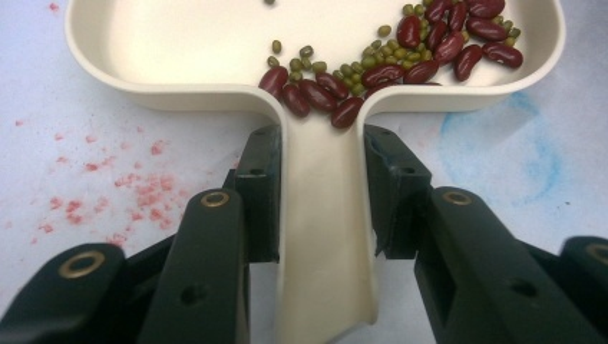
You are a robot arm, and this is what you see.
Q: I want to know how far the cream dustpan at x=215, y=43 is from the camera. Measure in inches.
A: approx. 4.9 in
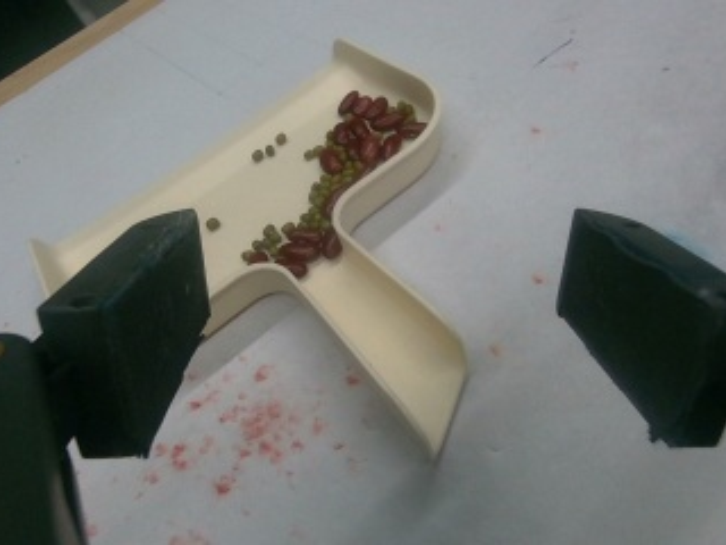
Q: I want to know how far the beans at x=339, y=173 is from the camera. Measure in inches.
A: approx. 8.3 in
